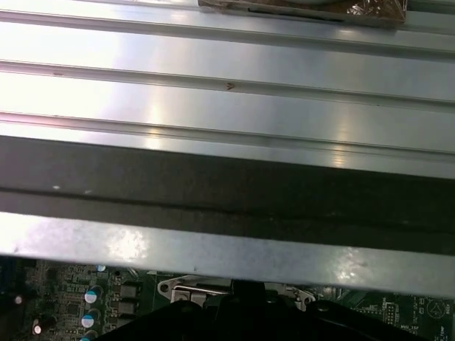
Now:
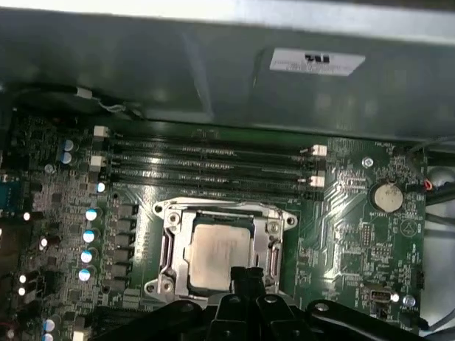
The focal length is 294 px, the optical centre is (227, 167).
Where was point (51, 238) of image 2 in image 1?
[46, 322]
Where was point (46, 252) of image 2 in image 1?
[40, 337]
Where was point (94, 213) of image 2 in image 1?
[94, 295]
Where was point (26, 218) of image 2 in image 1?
[18, 301]
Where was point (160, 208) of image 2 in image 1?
[166, 287]
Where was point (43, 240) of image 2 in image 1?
[37, 326]
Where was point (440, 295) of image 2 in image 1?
out of view
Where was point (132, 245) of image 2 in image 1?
hidden
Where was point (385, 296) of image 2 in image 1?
out of view
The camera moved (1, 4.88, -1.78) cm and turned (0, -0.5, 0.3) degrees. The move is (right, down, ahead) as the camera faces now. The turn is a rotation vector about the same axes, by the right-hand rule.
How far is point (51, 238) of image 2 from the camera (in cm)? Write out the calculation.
Same point in image 1: (46, 322)
Lens distortion: small
Without the rotation = (46, 322) rotated by (0, 0.5, -0.3) degrees = (50, 322)
Disparity in y = 322 - 238 = 84 px
Pixels from centre = 322 - 167 = 155 px
Depth = (focal length * move down - pixels from centre * move ahead) / disparity = (294 * 4.88 - 155 * (-1.78)) / 84 = (1434.72 - (-275.9)) / 84 = 1710.62 / 84 = 20.4 cm
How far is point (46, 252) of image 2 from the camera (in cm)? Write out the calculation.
Same point in image 1: (40, 337)
Lens distortion: small
Without the rotation = (40, 337) rotated by (0, 0.5, -0.3) degrees = (44, 337)
Disparity in y = 337 - 252 = 85 px
Pixels from centre = 337 - 167 = 170 px
Depth = (focal length * move down - pixels from centre * move ahead) / disparity = (294 * 4.88 - 170 * (-1.78)) / 85 = (1434.72 - (-302.6)) / 85 = 1737.32 / 85 = 20.4 cm
